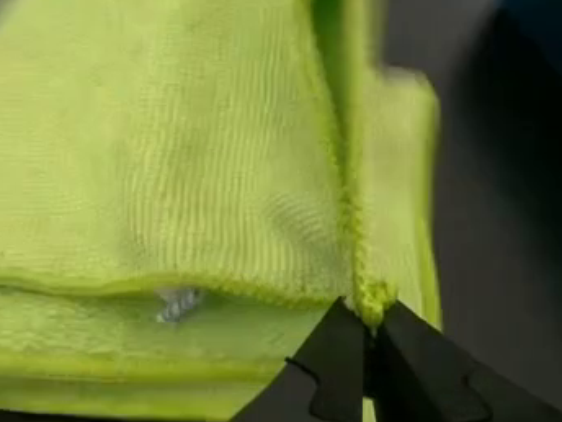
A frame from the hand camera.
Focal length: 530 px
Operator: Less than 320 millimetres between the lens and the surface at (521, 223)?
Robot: Yes
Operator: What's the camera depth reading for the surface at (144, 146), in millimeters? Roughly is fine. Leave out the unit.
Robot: 148
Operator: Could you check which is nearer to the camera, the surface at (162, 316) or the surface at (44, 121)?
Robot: surface at (162, 316)
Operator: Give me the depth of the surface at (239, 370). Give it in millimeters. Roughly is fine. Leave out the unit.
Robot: 133
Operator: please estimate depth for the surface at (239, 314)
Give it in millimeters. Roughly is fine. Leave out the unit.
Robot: 141
